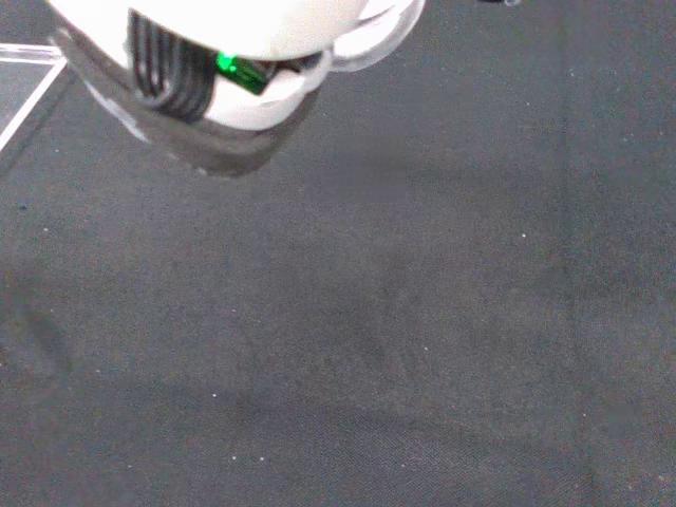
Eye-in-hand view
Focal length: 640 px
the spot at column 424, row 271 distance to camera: 26.6 centimeters.
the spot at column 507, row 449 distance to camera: 21.8 centimeters.
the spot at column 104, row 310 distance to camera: 26.8 centimeters.
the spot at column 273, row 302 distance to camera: 26.3 centimeters.
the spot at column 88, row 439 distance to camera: 23.3 centimeters.
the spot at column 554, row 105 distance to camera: 32.3 centimeters.
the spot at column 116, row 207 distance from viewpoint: 30.3 centimeters.
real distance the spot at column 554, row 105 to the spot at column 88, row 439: 25.8 centimeters.
